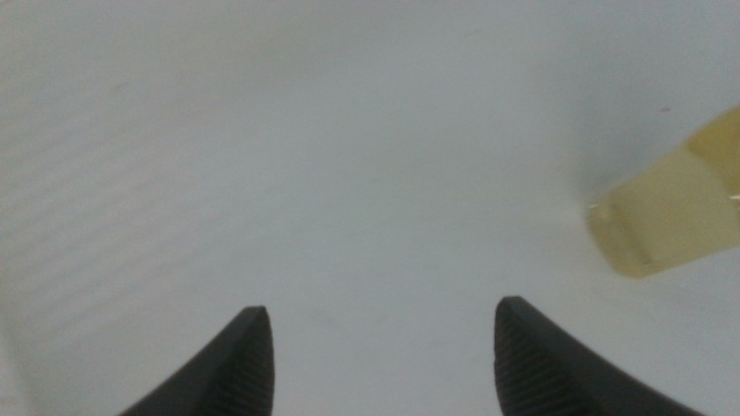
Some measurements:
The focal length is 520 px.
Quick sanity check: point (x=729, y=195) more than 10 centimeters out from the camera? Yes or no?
Yes
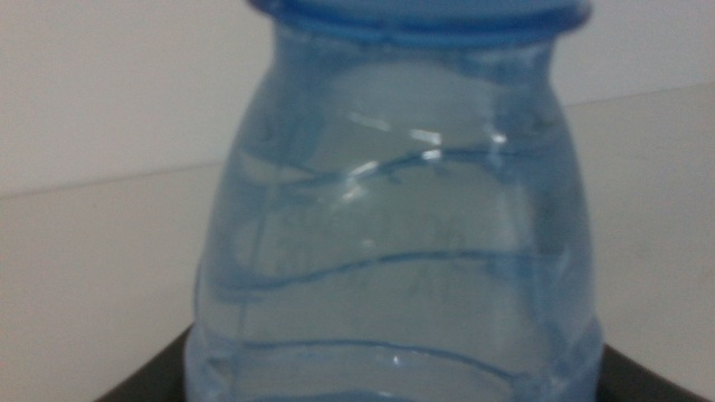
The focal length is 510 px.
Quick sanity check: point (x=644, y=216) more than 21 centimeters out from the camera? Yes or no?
Yes
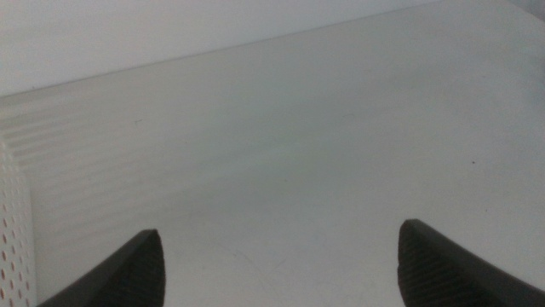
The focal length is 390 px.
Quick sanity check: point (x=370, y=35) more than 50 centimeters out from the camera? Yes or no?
Yes
